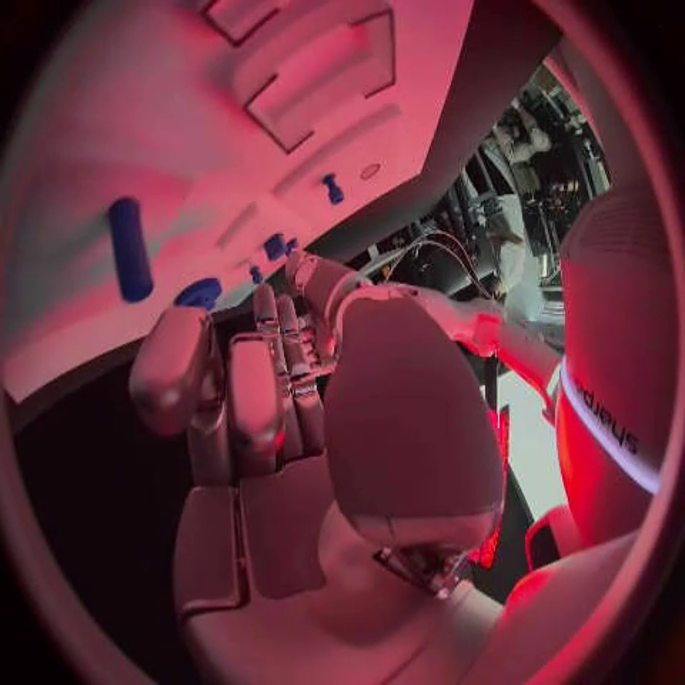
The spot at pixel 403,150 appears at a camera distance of 16.2 centimeters.
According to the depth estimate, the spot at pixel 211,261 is 17.1 centimeters from the camera.
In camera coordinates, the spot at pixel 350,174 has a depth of 16.2 centimeters.
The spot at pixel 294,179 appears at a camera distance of 13.3 centimeters.
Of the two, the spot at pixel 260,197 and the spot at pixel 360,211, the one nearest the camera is the spot at pixel 260,197.
